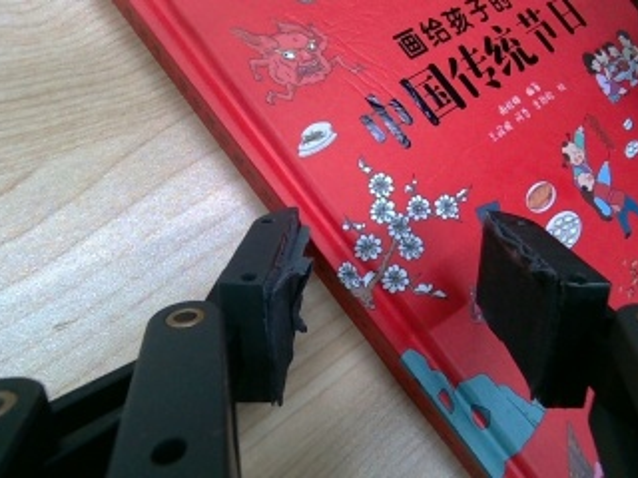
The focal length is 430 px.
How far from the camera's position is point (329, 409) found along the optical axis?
105 millimetres

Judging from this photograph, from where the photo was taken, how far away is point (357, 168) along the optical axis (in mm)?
105

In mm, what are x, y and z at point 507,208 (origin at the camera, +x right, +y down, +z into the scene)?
(52, -8, 115)

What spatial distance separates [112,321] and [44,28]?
7.7cm

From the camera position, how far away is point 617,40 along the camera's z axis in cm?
16.1

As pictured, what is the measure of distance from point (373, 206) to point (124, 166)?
62 millimetres

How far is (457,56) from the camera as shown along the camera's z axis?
13.0 cm

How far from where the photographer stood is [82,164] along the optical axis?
0.107m

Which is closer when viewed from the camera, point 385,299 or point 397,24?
point 385,299

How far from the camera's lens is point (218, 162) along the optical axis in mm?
116

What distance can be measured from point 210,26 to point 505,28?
0.099 m

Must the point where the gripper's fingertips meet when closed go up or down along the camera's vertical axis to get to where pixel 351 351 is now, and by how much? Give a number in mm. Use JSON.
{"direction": "down", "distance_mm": 27}

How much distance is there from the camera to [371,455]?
10.5 centimetres

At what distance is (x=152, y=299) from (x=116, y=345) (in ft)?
0.040

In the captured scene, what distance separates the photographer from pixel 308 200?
3.91 inches

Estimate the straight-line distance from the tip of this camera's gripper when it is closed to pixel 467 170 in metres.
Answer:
0.031

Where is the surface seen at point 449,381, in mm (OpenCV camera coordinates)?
(29, 32, 95)

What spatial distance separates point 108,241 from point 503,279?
0.286ft

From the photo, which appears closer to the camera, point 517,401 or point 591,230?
point 517,401

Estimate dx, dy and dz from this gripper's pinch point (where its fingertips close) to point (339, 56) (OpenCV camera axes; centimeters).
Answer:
(-1.2, -5.0, 0.3)

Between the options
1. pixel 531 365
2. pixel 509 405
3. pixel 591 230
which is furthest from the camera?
pixel 591 230

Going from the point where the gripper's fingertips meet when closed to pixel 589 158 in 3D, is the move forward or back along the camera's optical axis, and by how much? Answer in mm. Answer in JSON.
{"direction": "forward", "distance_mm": 23}

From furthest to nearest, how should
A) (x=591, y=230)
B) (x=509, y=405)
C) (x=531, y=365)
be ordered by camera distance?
1. (x=591, y=230)
2. (x=509, y=405)
3. (x=531, y=365)

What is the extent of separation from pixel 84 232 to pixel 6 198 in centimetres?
1.8

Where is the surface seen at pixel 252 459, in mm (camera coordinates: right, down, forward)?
(-15, 49, 98)

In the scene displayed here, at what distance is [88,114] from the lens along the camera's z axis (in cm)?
11.1
